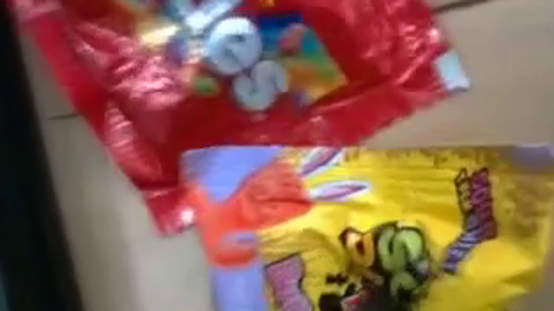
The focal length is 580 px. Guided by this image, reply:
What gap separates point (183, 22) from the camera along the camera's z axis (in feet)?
0.369

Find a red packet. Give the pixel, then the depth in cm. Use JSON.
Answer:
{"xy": [232, 18], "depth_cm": 11.0}

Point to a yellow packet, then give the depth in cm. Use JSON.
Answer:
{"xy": [374, 230], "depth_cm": 9.5}

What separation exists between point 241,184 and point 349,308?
3.1 cm

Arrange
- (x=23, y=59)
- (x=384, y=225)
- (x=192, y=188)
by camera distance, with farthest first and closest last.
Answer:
(x=23, y=59) → (x=192, y=188) → (x=384, y=225)

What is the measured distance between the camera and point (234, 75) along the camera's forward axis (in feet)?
0.371

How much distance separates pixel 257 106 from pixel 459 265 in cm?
5.0

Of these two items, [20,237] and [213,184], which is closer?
[213,184]

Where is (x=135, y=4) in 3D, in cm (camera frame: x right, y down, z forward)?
(-2.5, -2.7, 11.4)

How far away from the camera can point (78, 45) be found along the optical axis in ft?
0.392

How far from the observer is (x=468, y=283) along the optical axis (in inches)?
3.25

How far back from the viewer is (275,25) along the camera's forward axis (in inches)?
4.29

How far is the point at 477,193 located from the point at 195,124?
0.187ft

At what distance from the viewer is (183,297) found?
0.132 meters

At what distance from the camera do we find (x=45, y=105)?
139mm

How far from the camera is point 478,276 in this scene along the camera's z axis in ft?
0.266

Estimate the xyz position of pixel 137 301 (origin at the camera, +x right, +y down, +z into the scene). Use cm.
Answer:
(-3.2, 3.4, 13.7)

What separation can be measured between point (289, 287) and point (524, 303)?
0.047 metres

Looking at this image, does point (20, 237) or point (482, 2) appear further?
point (20, 237)
